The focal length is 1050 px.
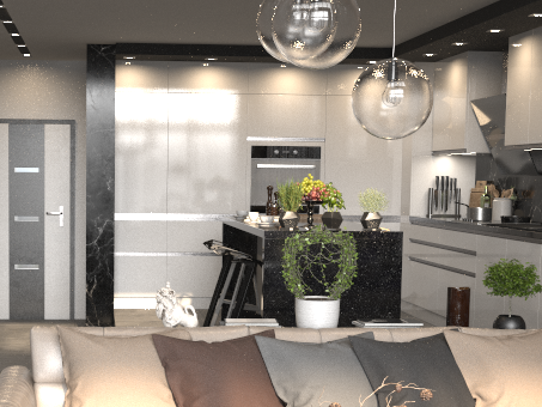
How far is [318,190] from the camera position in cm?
691

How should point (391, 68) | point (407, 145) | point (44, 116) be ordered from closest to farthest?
point (391, 68) < point (407, 145) < point (44, 116)

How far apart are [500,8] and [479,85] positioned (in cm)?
197

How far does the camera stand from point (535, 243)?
7.07 m

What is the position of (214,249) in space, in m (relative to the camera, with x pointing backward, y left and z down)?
(-7.67, 0.41, 0.34)

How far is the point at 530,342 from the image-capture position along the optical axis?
4672mm

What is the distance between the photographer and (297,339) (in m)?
4.69

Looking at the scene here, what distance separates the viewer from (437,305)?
8.98 meters

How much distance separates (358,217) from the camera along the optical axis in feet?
33.0

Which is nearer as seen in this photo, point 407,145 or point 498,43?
point 498,43

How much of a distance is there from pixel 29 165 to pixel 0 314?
5.10ft

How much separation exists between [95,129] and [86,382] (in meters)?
5.30

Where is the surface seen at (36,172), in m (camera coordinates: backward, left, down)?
(-10.56, 2.39, -0.31)

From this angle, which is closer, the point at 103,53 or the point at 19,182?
the point at 103,53

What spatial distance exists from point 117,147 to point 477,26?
11.8 feet

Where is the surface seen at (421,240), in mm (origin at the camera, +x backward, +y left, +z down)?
(-9449, -1322, 331)

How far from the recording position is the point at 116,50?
9.18 metres

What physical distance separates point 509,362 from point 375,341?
1.87 feet

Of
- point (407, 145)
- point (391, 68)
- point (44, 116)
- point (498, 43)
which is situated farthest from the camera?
point (44, 116)

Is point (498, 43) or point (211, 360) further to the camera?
point (498, 43)

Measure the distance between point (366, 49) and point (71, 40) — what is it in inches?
103

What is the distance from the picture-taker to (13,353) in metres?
8.51

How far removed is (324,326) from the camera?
502cm
